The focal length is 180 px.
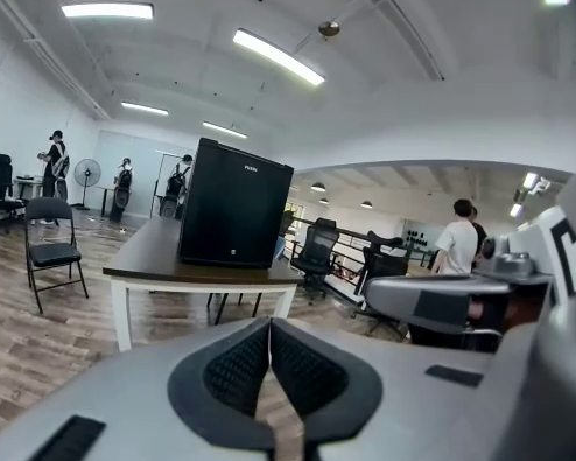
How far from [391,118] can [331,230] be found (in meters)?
2.118

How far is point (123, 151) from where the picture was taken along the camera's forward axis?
356.6cm

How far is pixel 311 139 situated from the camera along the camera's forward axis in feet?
13.594

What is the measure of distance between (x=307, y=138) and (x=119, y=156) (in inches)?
210.88

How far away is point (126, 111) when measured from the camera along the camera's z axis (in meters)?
3.294

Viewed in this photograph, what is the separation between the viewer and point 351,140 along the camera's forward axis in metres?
3.155

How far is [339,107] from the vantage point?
329.1 centimetres

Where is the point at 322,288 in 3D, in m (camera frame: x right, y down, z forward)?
(0.551, 0.918, 2.703)

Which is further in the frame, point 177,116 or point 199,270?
point 177,116

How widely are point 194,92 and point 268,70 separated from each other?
246.3 centimetres

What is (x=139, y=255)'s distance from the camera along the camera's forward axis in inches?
22.12

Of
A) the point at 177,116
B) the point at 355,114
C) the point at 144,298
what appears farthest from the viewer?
the point at 177,116

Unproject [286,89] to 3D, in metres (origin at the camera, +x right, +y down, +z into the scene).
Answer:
(0.025, -3.276, 3.465)

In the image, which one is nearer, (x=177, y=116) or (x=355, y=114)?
(x=355, y=114)

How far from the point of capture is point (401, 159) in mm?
2350

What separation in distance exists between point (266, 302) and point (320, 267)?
0.887 meters

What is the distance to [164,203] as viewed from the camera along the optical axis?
2.883 meters

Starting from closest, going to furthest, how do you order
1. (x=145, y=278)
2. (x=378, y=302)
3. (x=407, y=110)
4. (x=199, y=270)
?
(x=378, y=302), (x=145, y=278), (x=199, y=270), (x=407, y=110)

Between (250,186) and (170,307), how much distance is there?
1.484 meters

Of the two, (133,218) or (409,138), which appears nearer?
(409,138)

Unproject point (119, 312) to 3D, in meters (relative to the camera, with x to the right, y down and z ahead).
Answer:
(-0.588, 0.294, 0.429)

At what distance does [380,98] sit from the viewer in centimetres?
252.3

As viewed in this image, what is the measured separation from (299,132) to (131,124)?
4.955m
